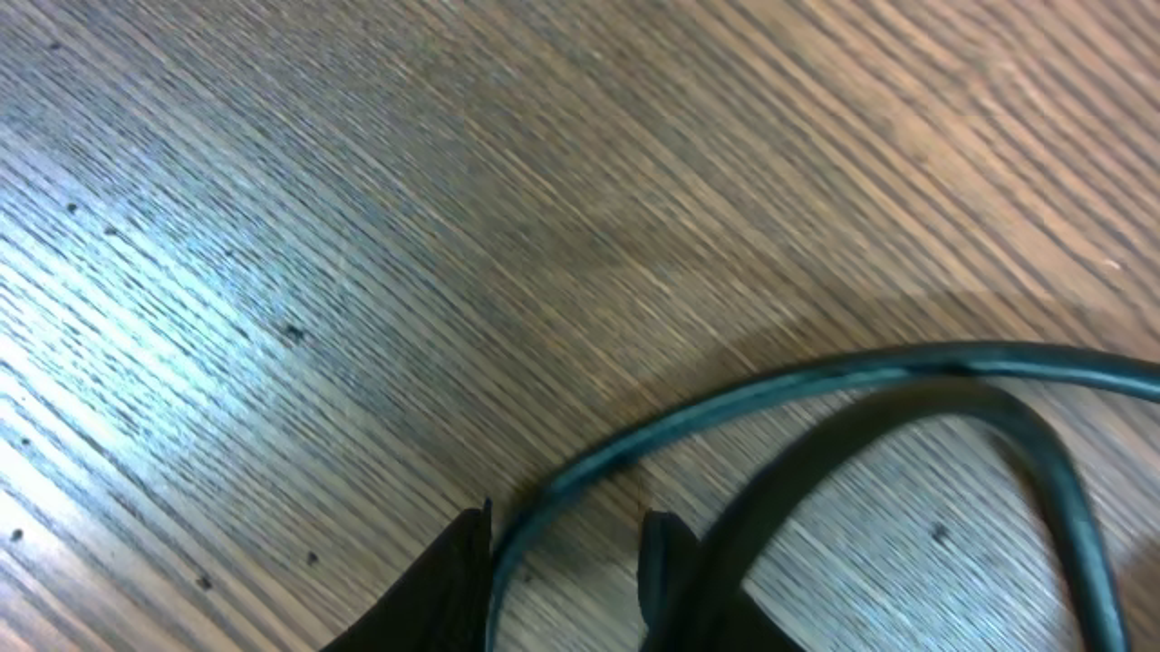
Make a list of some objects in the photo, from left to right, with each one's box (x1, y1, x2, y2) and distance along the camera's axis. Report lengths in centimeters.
black cable: [486, 342, 1160, 650], 9.0 cm
black cable: [642, 379, 1129, 652], 9.6 cm

